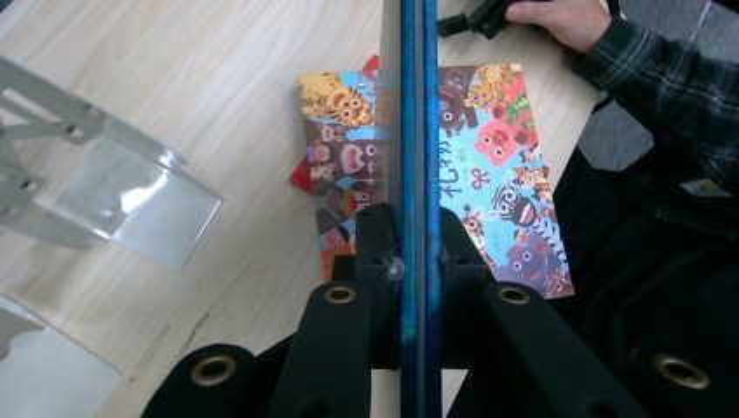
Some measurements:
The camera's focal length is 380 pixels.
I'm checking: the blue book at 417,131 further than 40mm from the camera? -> yes
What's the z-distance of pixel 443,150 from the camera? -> 40.1cm or so.
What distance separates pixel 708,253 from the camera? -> About 44.1cm from the camera.
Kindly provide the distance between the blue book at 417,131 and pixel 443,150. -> Roughly 32.9cm in a straight line.
